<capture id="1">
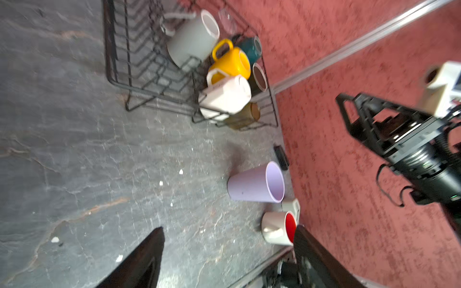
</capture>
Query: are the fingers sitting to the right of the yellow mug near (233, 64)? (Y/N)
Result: N
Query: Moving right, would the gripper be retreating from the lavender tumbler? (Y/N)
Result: N
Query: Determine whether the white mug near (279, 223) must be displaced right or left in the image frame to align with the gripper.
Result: Left
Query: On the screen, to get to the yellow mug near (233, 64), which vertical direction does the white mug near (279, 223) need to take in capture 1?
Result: Up
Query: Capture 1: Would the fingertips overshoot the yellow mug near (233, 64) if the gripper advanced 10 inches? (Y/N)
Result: N
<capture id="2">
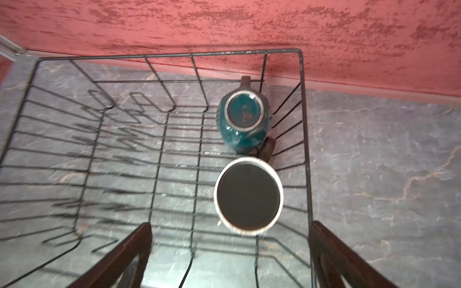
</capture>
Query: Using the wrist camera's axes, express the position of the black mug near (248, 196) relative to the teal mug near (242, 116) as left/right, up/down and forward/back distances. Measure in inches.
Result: Right 0.2 inches, then down 3.5 inches, then back 0.2 inches
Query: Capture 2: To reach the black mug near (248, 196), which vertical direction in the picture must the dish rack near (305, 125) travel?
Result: Down
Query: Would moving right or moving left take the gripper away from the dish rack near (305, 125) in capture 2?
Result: Left
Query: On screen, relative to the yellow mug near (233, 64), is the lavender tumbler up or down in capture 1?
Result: Down
